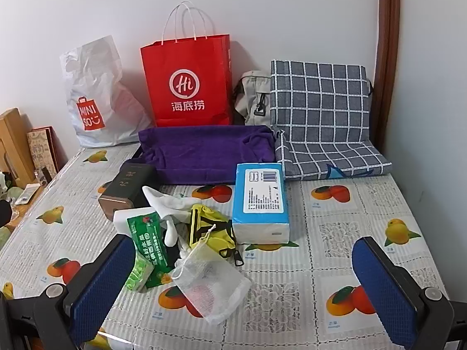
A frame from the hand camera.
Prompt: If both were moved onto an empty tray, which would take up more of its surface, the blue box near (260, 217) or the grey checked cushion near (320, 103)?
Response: The grey checked cushion

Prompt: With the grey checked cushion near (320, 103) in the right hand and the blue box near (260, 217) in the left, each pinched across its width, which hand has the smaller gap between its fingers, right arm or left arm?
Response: Left arm

